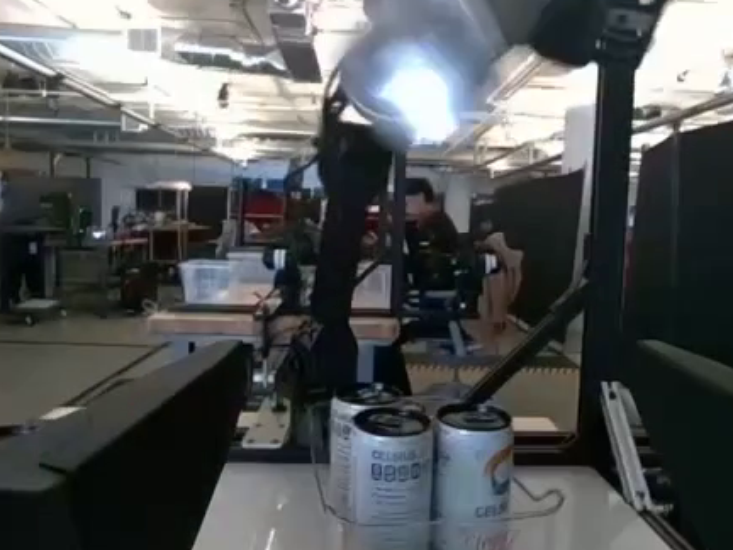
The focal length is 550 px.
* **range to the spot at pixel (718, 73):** 4.09 meters
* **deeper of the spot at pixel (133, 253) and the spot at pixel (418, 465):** The spot at pixel (133, 253)
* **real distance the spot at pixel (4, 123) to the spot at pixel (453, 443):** 5.96 meters
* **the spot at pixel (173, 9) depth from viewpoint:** 4.60 meters
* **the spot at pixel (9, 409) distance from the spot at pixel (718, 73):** 5.34 meters
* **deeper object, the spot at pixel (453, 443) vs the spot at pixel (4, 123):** The spot at pixel (4, 123)
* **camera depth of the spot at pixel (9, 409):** 3.14 meters
